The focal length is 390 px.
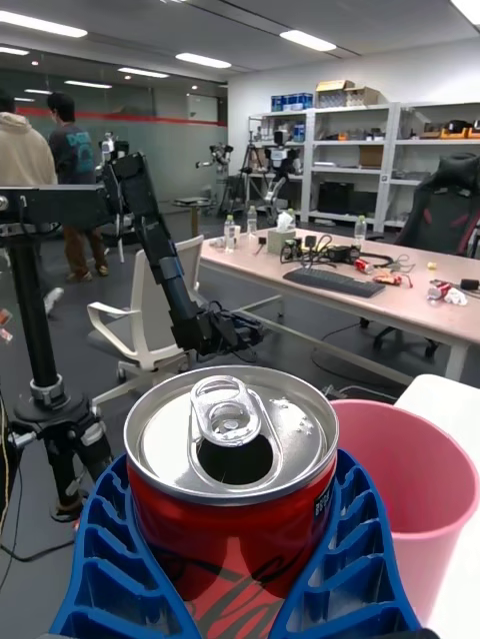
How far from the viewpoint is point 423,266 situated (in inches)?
80.99

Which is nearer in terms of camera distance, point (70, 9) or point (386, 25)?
point (70, 9)

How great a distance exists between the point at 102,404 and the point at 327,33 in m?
5.952

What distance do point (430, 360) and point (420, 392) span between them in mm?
1994

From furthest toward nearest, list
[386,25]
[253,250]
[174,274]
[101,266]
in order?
[386,25], [101,266], [253,250], [174,274]

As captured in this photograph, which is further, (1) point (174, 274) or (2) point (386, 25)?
(2) point (386, 25)

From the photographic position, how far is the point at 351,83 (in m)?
6.376

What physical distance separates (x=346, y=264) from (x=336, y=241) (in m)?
0.374

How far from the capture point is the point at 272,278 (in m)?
1.862

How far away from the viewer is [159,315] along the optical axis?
1830mm

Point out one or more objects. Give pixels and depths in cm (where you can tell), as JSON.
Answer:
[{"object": "can", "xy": [234, 499]}, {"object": "pink bin", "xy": [404, 499], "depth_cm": 39.8}]

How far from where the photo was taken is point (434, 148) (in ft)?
20.141

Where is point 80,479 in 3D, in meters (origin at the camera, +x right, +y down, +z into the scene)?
(-0.258, 0.259, 0.637)

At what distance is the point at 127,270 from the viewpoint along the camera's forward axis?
14.950ft

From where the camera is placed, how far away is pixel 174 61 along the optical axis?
262.78 inches

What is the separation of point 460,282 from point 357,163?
5.800m

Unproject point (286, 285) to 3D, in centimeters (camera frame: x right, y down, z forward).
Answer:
(22.1, -16.8, 179.5)

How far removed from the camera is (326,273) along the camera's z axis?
188.8cm
